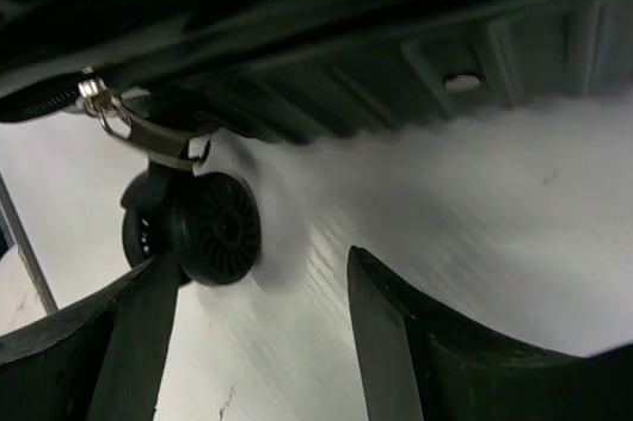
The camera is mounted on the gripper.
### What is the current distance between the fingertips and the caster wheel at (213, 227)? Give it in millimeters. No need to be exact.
That's about 54 mm.

